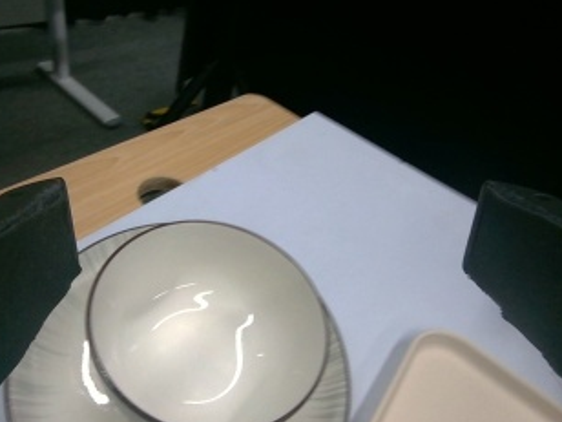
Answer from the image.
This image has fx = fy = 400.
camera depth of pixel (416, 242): 0.39m
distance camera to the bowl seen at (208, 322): 0.24m
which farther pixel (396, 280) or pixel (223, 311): pixel (396, 280)
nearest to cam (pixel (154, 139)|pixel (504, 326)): pixel (504, 326)
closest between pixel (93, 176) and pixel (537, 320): pixel (537, 320)
